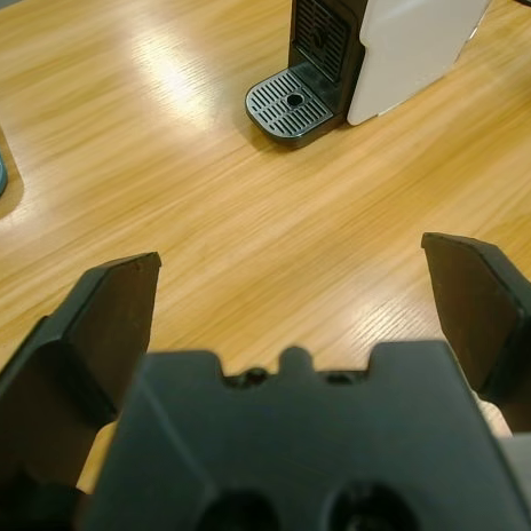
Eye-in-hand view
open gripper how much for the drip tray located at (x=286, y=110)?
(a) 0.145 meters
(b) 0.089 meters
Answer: b
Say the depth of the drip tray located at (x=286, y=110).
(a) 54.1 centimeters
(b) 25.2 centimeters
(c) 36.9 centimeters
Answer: c
